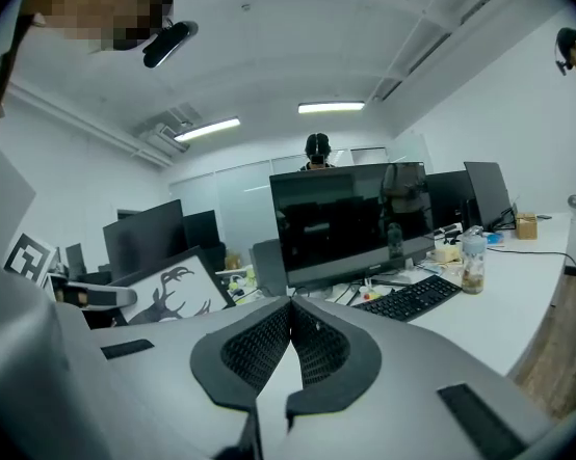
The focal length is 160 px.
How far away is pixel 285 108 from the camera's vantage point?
299.3 centimetres

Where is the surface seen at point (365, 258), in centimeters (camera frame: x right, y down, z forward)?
(26.0, 9.6, 49.5)

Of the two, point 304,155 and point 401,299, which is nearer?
point 401,299

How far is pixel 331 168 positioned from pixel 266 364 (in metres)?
0.50

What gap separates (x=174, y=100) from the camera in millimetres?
1925

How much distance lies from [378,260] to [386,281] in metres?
0.11

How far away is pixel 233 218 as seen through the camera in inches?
125.49

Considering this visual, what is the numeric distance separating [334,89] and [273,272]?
380.0 centimetres

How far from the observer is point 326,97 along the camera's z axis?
2.77 meters

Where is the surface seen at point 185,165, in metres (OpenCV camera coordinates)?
(-2.417, -1.492, 3.145)

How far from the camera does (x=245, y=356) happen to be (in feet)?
0.21

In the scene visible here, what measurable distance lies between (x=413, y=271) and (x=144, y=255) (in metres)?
1.09

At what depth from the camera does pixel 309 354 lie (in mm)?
83

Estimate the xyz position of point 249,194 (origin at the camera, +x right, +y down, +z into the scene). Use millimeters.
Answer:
(-812, -732, 3164)

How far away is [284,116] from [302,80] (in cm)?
89.4

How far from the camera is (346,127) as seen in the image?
3.05m

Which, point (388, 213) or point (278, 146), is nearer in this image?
point (388, 213)

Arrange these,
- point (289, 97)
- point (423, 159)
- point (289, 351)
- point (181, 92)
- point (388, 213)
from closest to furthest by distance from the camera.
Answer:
point (289, 351), point (388, 213), point (181, 92), point (423, 159), point (289, 97)

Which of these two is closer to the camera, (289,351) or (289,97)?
(289,351)

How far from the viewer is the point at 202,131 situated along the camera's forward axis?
2254 mm

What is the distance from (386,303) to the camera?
0.39 m

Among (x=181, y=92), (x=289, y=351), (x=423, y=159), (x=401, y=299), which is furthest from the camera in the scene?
(x=423, y=159)

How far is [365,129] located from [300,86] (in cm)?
174.9
